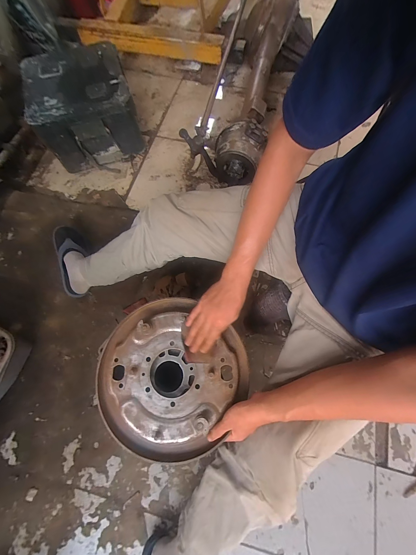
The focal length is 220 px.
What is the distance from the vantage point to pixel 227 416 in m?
0.408

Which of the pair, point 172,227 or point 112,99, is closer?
point 172,227

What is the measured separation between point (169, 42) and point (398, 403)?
4.416 feet

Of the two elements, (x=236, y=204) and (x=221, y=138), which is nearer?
(x=236, y=204)

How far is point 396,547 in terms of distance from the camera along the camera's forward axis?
556 mm

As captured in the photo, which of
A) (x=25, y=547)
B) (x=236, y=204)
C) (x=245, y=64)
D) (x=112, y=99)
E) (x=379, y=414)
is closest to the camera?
(x=379, y=414)

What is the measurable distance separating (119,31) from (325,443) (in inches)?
60.63

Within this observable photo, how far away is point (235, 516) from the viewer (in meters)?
0.421

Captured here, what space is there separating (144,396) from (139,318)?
0.155 meters

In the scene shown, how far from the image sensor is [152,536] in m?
0.562

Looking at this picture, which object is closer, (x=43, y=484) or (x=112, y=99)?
(x=43, y=484)

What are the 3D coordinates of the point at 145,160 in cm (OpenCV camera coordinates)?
(-27.7, -51.8, 97.6)

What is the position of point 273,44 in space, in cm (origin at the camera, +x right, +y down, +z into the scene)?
(26.4, -94.1, 89.0)

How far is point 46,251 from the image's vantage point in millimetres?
831

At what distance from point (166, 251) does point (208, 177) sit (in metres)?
0.535

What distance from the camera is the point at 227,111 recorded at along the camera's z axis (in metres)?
1.077

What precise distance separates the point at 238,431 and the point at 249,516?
16.0cm

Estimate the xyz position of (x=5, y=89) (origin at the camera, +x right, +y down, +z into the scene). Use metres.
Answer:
(-0.760, -0.707, 0.829)

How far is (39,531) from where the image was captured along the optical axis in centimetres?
57.6

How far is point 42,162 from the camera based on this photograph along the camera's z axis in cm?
94.9

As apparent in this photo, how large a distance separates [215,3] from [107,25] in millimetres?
484

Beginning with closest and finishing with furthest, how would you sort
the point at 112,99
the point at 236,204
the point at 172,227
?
the point at 236,204 → the point at 172,227 → the point at 112,99

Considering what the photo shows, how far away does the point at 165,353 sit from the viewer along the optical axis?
0.473 metres
